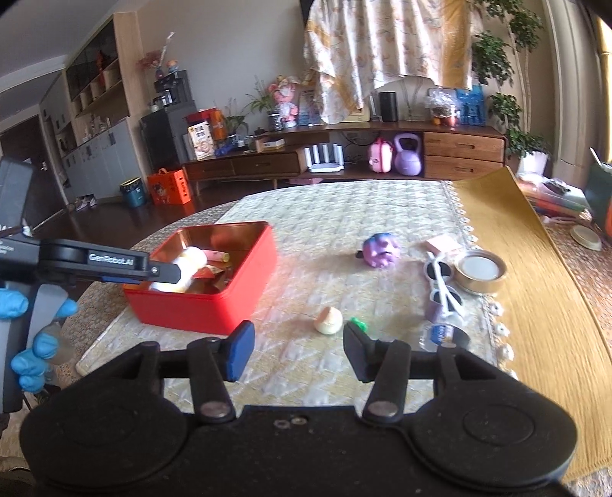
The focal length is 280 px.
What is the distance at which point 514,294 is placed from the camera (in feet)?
0.98

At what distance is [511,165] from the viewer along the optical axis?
1268mm

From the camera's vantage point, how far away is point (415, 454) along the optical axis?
1.65 inches

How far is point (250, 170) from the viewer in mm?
2086

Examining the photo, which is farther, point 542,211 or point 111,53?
point 111,53

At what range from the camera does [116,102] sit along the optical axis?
8.060ft

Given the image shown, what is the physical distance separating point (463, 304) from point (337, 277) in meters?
0.18

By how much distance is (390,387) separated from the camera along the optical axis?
0.213 feet

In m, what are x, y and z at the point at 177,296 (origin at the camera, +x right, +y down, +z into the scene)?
(-0.145, 0.041, 0.313)

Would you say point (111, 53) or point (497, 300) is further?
point (111, 53)

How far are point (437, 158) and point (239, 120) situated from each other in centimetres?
164.3

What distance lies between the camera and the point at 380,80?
1502 millimetres

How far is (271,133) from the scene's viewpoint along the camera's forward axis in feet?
6.26

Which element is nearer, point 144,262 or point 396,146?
point 144,262

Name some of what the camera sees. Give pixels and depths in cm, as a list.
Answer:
- purple toy (379, 250): 37.4 cm
- small bottle (444, 335): 25.8 cm
- tape roll (480, 272): 31.9 cm

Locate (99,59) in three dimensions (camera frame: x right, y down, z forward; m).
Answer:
(-2.306, -2.318, 1.998)

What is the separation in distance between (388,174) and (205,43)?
196.7cm

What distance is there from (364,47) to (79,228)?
135.56 inches
